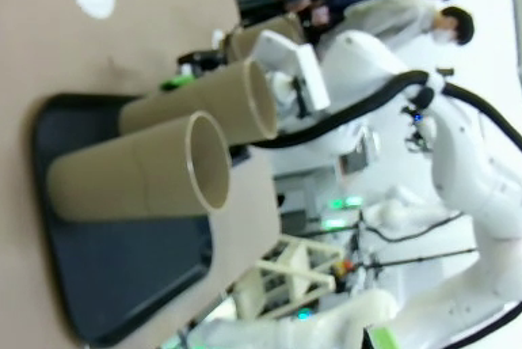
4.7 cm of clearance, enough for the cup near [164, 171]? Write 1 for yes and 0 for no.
0
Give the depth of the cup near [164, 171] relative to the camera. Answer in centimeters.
38.9
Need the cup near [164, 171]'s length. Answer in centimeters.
17.1
